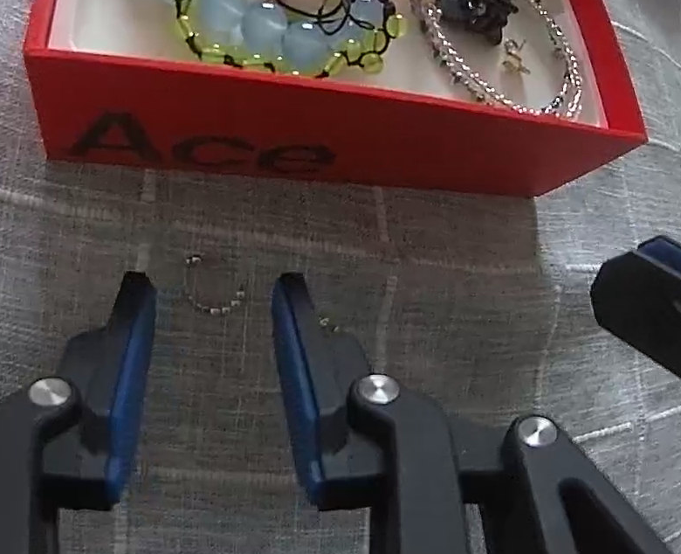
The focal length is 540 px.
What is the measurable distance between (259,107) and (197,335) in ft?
0.21

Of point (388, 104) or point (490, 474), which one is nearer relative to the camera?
point (490, 474)

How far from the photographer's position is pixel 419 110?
0.383 ft

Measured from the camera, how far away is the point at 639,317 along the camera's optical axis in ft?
0.36

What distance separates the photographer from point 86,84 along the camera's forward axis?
92 mm

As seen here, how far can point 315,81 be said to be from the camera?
0.10 metres

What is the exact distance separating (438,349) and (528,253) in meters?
0.05

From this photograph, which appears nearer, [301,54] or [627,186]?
[301,54]

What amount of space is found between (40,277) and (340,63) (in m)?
0.09

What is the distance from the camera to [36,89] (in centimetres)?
9.2

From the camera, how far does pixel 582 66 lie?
0.544 ft

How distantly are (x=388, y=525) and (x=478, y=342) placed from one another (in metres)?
0.12

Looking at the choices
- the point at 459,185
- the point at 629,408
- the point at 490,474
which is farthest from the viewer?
the point at 629,408

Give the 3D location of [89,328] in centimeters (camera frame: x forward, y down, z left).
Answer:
(12.9, 1.5, 6.4)

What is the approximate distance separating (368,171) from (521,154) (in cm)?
4.7

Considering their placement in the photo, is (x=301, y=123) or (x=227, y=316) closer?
(x=301, y=123)

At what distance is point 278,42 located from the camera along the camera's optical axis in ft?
0.39

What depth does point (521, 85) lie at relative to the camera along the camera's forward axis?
0.16m

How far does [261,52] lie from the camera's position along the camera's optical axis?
11.7cm

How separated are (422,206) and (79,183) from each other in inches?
4.24

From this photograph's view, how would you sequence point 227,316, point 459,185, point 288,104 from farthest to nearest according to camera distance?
1. point 459,185
2. point 227,316
3. point 288,104

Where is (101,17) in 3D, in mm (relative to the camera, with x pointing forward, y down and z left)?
(101, -58, 52)

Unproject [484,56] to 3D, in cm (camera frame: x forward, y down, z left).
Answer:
(15.5, -6.5, -4.8)
